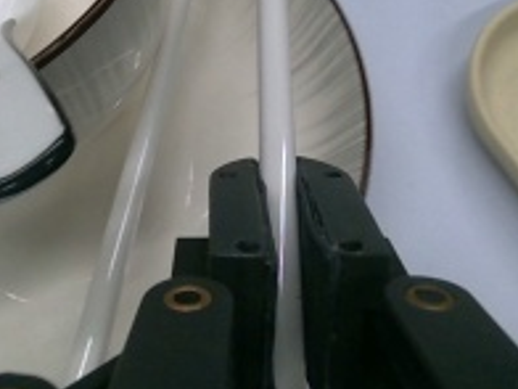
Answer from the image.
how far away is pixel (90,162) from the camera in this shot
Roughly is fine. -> 162 mm
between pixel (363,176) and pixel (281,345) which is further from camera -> pixel (363,176)
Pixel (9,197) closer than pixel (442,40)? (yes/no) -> yes
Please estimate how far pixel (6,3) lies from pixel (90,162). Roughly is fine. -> 51 mm
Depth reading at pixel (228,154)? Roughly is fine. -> 164 mm
